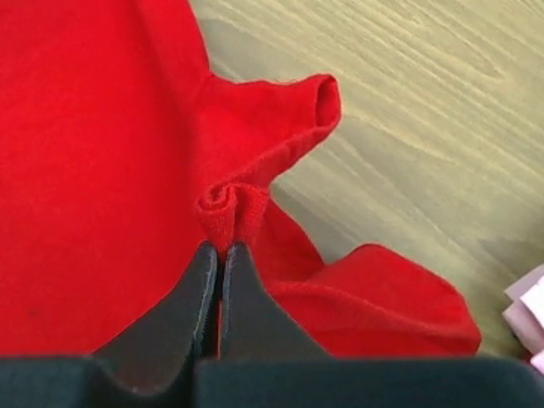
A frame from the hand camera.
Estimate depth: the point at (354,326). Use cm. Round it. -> 32
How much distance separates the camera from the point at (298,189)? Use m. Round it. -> 0.37
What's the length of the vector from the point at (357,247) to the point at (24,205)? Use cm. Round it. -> 21
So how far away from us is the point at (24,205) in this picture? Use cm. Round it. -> 36
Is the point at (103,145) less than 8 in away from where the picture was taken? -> No.
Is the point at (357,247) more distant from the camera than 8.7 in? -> Yes.
